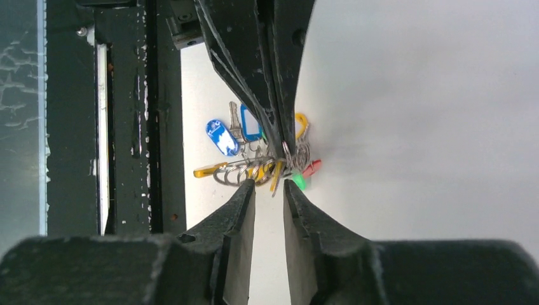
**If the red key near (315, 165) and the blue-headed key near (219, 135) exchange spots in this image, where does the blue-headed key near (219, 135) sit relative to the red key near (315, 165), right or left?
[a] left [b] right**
b

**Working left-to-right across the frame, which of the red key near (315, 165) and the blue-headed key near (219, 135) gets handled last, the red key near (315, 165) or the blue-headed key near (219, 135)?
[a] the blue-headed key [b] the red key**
b

